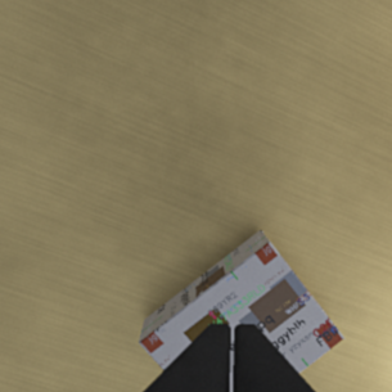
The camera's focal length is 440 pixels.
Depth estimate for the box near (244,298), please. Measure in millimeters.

224 mm.

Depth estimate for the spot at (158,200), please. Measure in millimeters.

248 mm.

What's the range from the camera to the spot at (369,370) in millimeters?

263 mm.

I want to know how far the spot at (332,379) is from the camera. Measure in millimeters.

263 mm.

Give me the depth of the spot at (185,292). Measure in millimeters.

246 mm.

